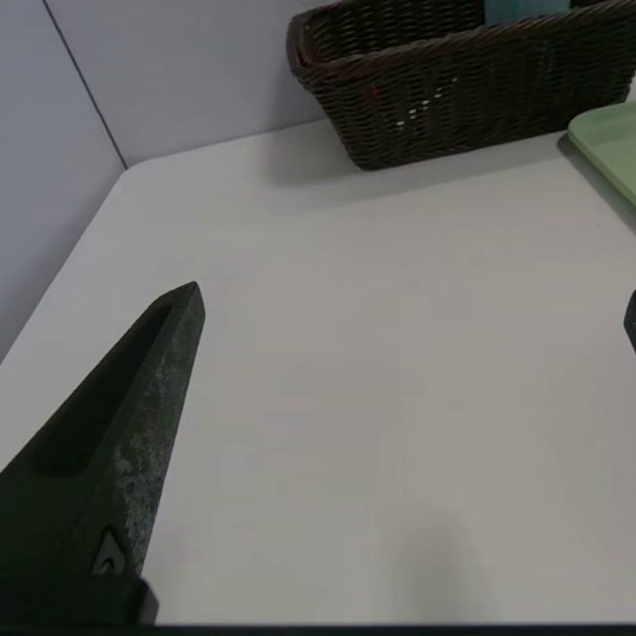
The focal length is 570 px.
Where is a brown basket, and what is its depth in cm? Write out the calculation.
Location: (435, 85)
Endpoints: (303, 84), (629, 84)
Size in pixels = 629 - 303 = 326 px
Real size ~ 25.7 cm
Distance from the camera = focal length * real size / size in pixels = 570 * 25.7 / 326 = 44.9 cm
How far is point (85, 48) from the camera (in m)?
0.557
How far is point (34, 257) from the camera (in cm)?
47.5
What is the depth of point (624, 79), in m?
0.445
